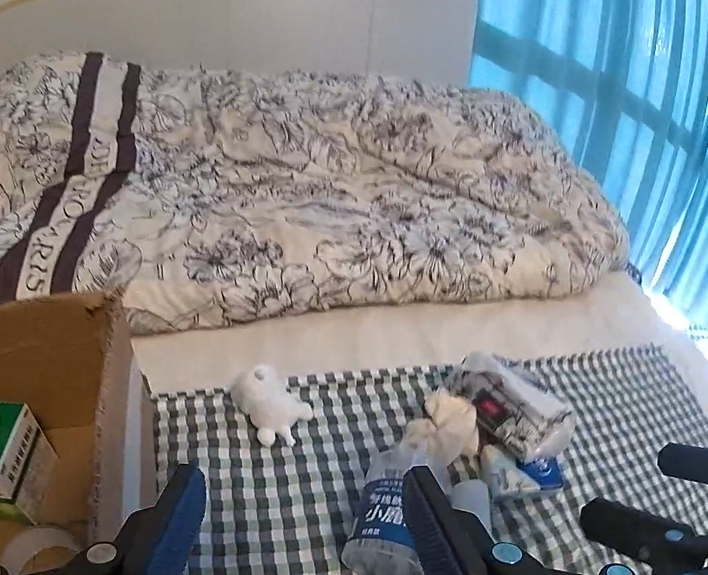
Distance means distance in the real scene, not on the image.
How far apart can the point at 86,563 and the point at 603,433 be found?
49.2 cm

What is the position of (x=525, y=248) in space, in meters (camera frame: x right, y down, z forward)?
(0.250, -0.064, 0.569)

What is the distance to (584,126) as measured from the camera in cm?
144.9

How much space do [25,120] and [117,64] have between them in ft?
0.828

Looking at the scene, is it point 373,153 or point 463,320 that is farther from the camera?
point 373,153

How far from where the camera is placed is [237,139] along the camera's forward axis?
2.288 feet

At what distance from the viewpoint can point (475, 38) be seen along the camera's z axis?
1.176 m

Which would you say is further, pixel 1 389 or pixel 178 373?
pixel 178 373

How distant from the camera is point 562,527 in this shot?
28.5 cm

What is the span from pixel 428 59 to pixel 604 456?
1178 millimetres

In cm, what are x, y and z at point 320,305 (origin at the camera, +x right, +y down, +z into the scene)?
(-4.1, 2.1, 49.9)

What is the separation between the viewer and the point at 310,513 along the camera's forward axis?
287mm

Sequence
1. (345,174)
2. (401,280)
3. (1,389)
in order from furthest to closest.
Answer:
(345,174)
(401,280)
(1,389)

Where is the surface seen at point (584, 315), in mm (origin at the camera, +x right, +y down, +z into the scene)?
(366, 28, 580)

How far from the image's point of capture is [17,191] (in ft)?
1.702

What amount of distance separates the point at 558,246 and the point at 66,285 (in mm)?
686

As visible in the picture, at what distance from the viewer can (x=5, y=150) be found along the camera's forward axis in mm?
505

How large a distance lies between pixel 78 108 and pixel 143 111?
139 millimetres

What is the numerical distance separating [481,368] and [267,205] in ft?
1.229

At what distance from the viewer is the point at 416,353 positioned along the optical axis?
46.8 cm

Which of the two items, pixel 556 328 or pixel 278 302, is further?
pixel 556 328

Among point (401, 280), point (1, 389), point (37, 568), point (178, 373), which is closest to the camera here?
point (37, 568)

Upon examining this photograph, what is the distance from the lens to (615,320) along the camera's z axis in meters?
0.583
